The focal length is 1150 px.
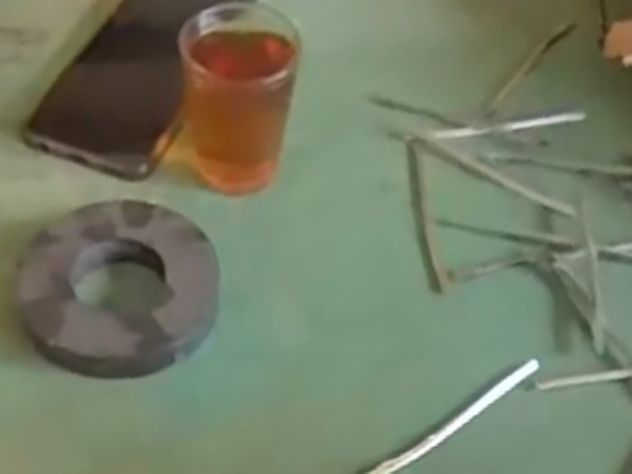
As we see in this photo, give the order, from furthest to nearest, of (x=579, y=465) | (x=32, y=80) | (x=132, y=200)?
1. (x=32, y=80)
2. (x=132, y=200)
3. (x=579, y=465)

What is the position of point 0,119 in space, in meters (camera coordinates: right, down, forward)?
(-0.175, -0.065, 0.635)

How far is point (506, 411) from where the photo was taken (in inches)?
20.86

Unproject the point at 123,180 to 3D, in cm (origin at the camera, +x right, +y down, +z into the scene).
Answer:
(-10.1, -3.0, 60.3)

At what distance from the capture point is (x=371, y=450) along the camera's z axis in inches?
19.83

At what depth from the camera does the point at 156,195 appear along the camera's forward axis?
60.3 cm

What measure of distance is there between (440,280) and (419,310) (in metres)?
0.022

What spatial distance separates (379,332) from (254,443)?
0.288ft

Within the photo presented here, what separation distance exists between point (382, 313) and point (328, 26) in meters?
0.223

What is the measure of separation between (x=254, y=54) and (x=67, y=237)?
0.420ft

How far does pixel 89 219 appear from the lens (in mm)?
566

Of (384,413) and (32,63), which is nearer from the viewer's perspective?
(384,413)

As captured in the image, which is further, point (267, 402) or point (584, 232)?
point (584, 232)

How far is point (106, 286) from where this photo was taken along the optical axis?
55.9 centimetres

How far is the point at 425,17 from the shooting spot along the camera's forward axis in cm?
72.0

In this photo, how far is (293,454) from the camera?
50.2 cm

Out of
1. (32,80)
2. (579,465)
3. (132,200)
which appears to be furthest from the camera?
(32,80)

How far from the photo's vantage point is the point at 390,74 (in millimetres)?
684

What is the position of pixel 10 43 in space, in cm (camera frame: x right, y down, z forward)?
(-18.0, -11.4, 67.9)

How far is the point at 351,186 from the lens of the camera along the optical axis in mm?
621

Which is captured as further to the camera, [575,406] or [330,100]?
[330,100]

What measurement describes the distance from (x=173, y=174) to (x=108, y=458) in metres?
0.176
